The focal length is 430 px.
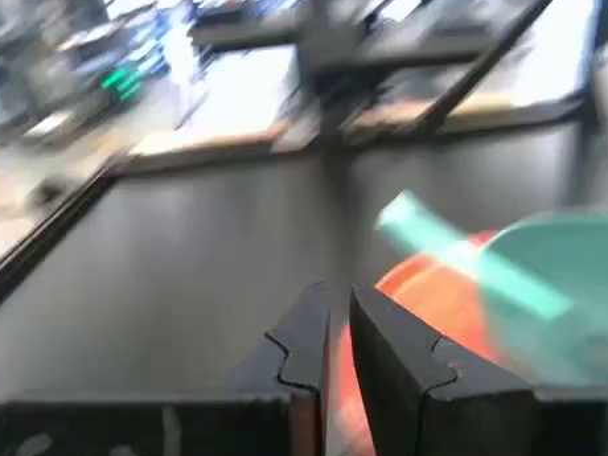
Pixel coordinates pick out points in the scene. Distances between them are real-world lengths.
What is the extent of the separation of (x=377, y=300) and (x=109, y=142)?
12.828 ft

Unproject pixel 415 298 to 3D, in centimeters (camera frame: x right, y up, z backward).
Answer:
(8.2, -5.2, -31.7)

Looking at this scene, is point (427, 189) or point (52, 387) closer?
point (52, 387)

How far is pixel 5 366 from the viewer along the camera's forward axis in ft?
1.15

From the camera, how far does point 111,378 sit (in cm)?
32.0

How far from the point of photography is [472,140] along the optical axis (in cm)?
58.0

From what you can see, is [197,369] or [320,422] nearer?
[320,422]

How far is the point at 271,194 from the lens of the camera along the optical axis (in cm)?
53.6

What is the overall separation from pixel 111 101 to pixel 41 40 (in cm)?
71.0

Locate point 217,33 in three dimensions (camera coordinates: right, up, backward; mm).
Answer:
(-199, 447, -981)

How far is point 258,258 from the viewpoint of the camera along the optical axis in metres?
0.42

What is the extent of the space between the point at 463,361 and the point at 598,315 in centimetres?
25.6

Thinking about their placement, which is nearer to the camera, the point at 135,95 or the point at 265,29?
the point at 265,29

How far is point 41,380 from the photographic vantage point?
1.087ft

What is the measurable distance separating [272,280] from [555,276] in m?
0.22

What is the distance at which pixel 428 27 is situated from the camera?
911 mm

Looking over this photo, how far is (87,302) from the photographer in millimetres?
407
